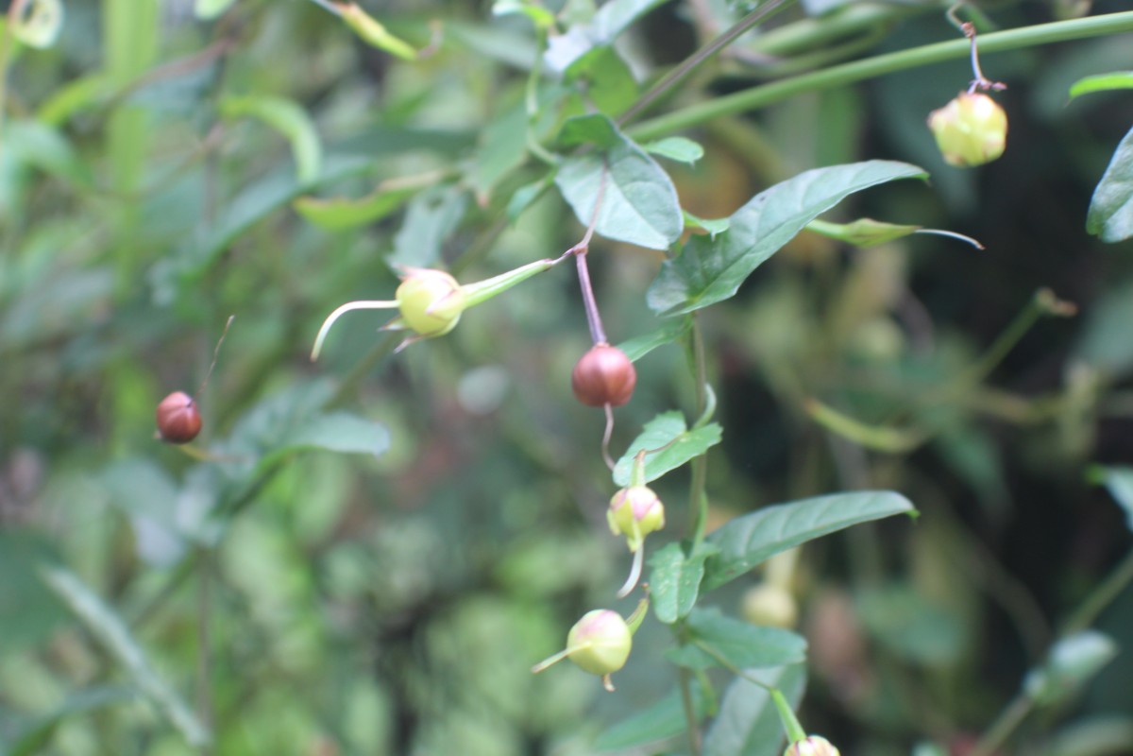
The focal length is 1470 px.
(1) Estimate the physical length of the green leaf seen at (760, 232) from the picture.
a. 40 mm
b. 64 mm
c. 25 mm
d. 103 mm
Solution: a
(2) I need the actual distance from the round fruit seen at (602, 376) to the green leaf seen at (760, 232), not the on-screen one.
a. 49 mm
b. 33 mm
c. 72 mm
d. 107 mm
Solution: b
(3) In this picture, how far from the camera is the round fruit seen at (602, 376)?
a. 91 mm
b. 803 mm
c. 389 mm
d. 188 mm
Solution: d
